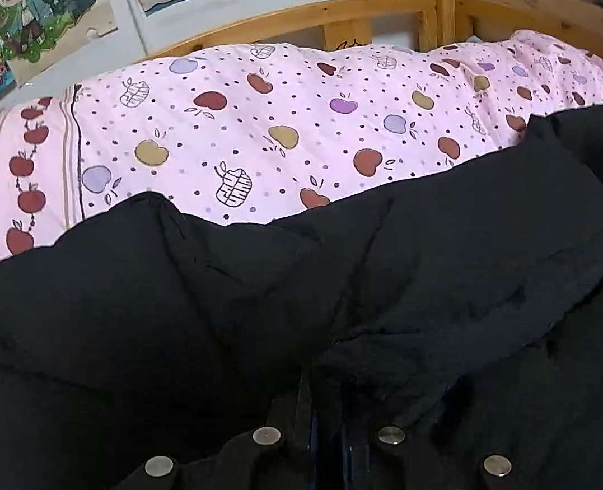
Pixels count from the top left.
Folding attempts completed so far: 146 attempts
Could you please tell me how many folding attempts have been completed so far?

So far, 146 folding attempts have been completed.

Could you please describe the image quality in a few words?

Fairly clear, with very dark lower areas

Depth to the surface at column 430, row 16, please. [mm] A rough figure will do.

The distance between the lens and the surface at column 430, row 16 is 686 mm.

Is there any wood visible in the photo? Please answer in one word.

Yes

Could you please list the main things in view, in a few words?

Black garment or cloth, patterned pink fabric, wooden frame, wall pictures, gripper parts

How much farther from the viewer is the surface at column 553, row 147 than the surface at column 262, row 287? [mm] A rough figure will do.

The surface at column 553, row 147 sits deeper in the scene than the surface at column 262, row 287, by 47 mm.

